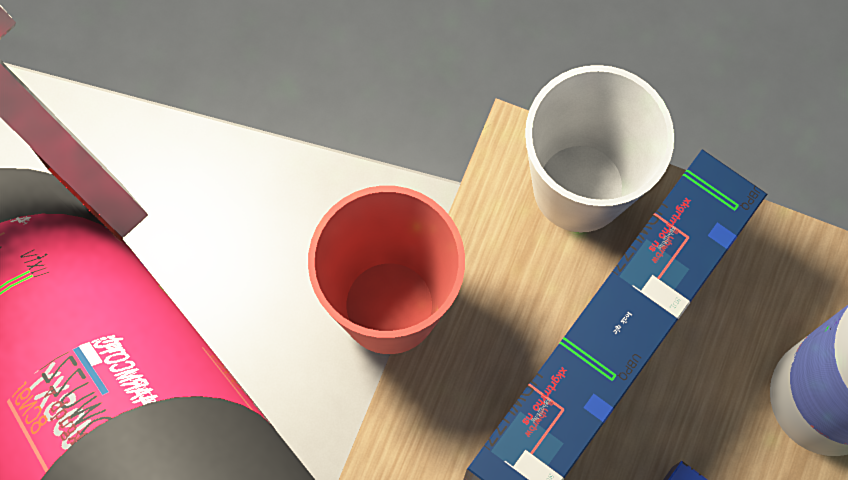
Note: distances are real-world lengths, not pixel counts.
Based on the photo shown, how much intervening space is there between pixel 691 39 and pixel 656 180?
857 millimetres

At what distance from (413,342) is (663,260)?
0.12 meters

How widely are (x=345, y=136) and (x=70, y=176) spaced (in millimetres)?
1035

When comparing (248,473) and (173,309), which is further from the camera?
(173,309)

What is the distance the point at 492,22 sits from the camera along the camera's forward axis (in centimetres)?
149.6

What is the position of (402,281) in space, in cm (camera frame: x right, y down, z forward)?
(-1.1, 2.1, 73.8)

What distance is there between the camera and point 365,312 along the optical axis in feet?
2.41

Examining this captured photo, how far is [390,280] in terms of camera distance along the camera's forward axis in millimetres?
738

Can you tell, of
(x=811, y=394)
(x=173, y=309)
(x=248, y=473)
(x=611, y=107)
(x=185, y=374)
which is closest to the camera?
(x=248, y=473)

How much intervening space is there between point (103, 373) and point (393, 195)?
305 mm

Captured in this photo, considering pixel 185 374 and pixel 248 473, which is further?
pixel 185 374

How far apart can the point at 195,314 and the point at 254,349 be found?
0.116 feet

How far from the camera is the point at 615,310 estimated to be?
2.152 feet

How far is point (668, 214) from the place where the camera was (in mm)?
668

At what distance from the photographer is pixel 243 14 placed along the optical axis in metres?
1.50

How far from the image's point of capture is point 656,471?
0.72 m

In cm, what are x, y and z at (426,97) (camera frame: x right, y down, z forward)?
(0.3, -14.4, 147.3)

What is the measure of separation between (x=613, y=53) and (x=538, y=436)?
2.961 ft

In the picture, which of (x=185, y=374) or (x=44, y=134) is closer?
(x=185, y=374)

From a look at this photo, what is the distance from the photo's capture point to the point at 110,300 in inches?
15.78

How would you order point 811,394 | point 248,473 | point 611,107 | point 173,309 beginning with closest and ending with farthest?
point 248,473 → point 173,309 → point 811,394 → point 611,107

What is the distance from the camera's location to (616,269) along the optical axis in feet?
2.17

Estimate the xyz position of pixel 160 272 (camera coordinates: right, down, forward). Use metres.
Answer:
(-0.134, 0.017, 0.742)
